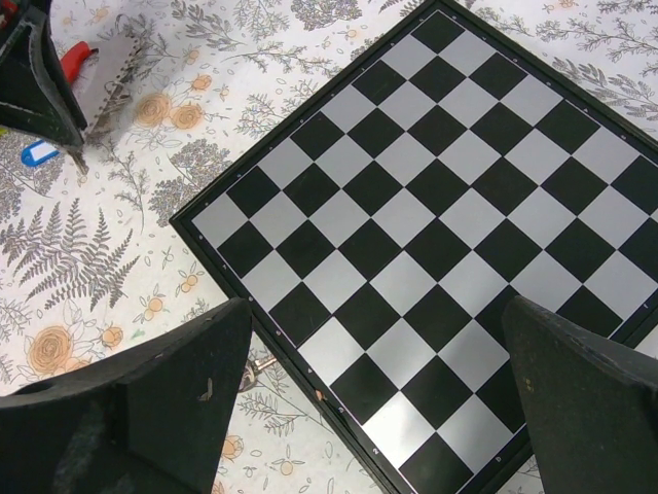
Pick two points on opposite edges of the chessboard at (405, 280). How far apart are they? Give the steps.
True span ≈ 31.0 cm
Endpoints: (303, 387), (585, 95)
Apparent span = √((585 − 303)² + (387 − 95)²) = 406 px
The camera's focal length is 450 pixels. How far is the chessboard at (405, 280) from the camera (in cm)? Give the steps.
Distance = focal length × true span / apparent span = 450 × 31.0 / 406 = 34.4 cm
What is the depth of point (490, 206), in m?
0.332
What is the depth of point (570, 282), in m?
0.308
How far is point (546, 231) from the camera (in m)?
0.321
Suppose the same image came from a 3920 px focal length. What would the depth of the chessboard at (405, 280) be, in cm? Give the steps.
Distance = focal length × true span / apparent span = 3920 × 31.0 / 406 = 299.3 cm
